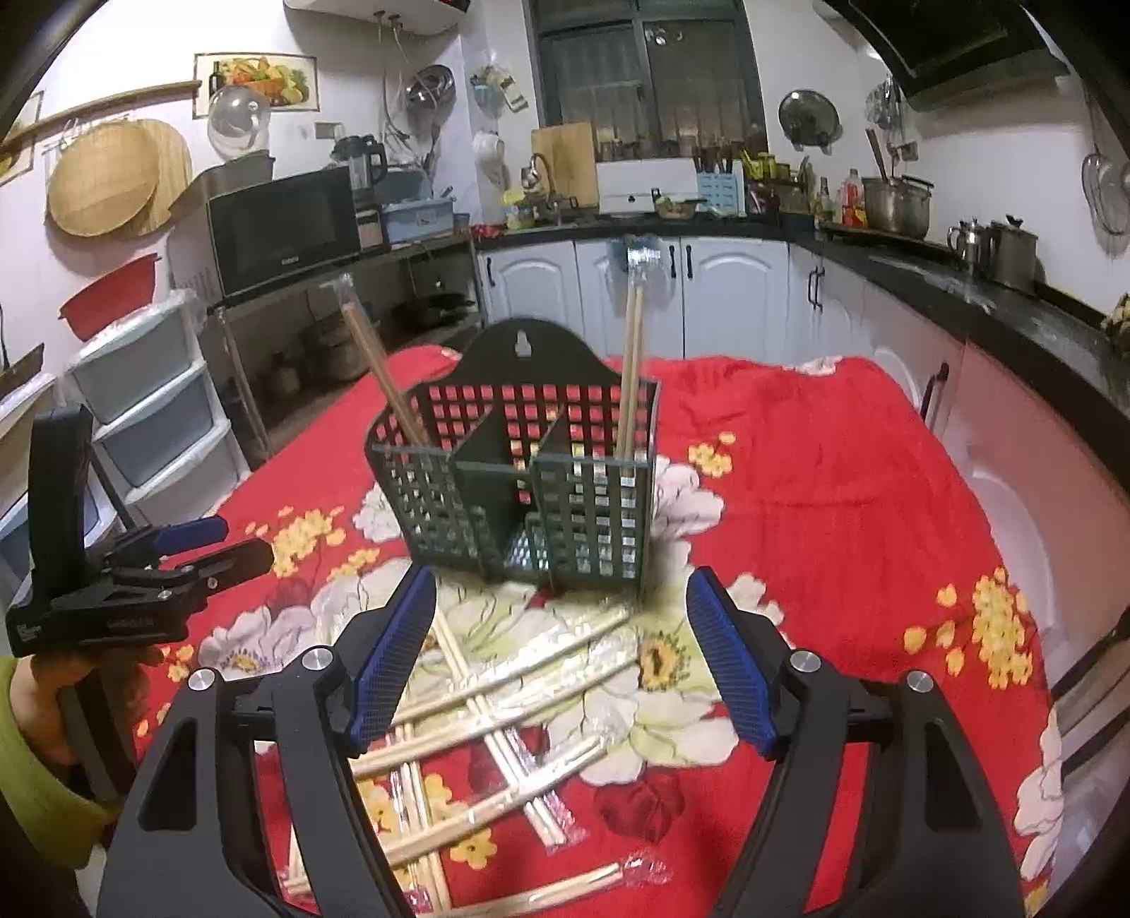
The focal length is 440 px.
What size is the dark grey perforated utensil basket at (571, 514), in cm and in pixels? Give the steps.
Actual size ≈ 17.5 cm
Opposite edges: (498, 578), (526, 319)
Apparent size = √((526 − 498)² + (578 − 319)²) = 261 px
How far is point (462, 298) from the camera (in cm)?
171.7
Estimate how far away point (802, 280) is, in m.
1.156
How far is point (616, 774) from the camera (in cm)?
17.1
